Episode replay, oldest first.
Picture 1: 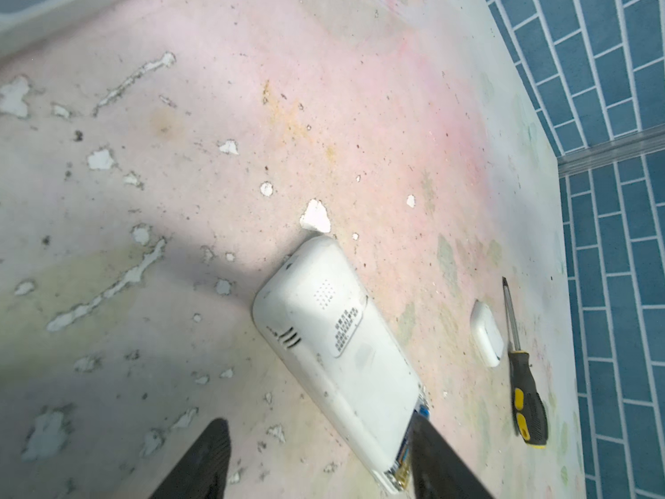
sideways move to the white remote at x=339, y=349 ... right 1.2 centimeters
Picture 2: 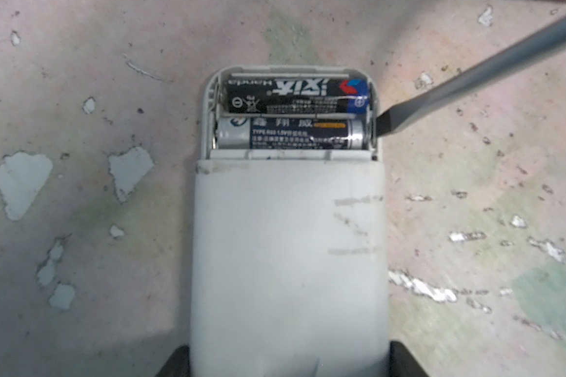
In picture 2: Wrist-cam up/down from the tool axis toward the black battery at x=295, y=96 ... up
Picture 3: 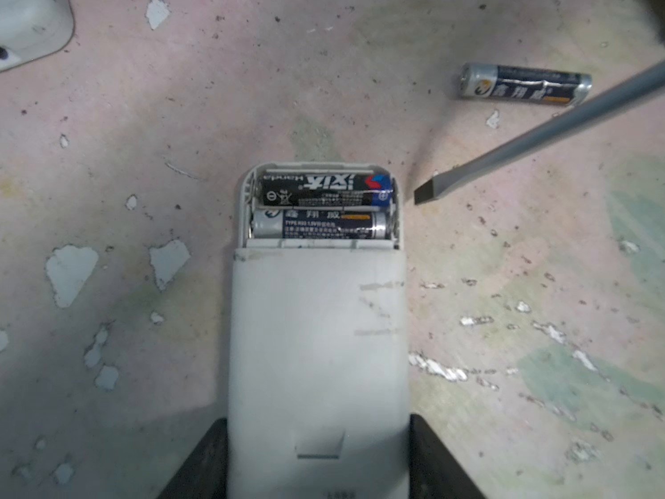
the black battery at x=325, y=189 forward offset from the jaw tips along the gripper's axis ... 3.3 centimeters
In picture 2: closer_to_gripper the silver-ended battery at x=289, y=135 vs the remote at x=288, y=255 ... the remote
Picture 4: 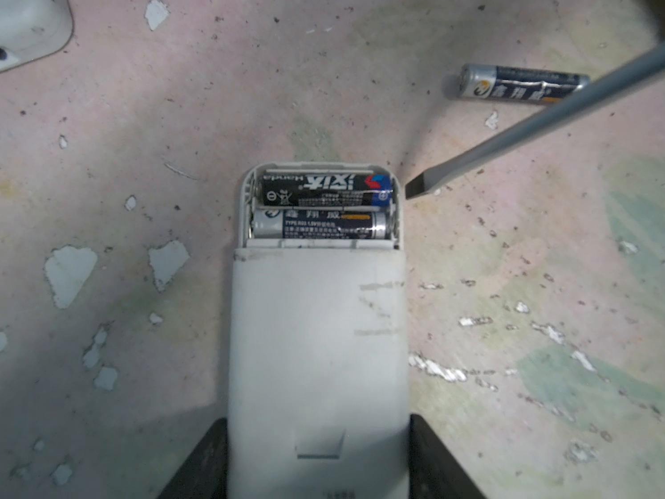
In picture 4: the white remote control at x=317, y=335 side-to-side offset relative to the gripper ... right 0.1 centimeters
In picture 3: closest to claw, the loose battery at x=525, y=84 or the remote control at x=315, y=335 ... the remote control
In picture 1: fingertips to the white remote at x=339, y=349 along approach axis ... 4.6 centimeters
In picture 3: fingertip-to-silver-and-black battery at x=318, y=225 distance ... 6.0 centimeters
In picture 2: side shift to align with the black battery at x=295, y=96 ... right 0.4 centimeters
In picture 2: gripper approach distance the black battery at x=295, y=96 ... 3.3 centimeters
